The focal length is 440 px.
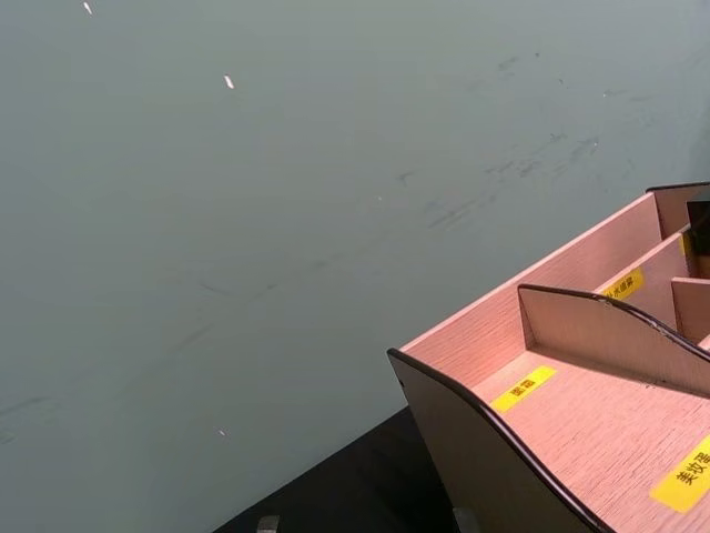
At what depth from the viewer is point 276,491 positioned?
0.418 meters

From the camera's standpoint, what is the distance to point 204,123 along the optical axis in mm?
359

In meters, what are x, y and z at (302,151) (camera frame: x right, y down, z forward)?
(-0.048, -0.096, 0.388)

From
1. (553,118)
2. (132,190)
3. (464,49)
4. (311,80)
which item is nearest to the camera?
(132,190)

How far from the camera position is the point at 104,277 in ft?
1.157

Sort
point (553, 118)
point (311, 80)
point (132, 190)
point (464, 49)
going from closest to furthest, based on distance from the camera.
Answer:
point (132, 190)
point (311, 80)
point (464, 49)
point (553, 118)

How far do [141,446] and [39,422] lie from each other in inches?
3.22

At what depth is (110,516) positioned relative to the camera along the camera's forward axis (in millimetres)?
384

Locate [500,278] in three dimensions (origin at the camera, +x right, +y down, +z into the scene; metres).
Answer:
(0.157, 0.020, 0.477)

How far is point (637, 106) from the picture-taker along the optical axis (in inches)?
19.68

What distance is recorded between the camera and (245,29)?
0.357m

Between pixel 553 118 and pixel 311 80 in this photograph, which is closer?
pixel 311 80

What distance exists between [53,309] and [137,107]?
173 millimetres

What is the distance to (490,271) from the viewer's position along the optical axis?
0.471 meters

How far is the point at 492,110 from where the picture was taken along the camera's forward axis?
1.448ft

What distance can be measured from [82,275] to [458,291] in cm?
34.7

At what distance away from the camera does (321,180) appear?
0.397 meters

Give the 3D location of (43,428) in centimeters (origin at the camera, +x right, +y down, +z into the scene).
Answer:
(-25.7, 13.8, 35.6)

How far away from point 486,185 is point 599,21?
8.67 inches

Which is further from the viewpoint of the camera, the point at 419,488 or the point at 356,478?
the point at 356,478

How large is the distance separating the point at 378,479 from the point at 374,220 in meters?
0.233

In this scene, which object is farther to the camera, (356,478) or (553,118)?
(553,118)

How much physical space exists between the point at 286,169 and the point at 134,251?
0.144m
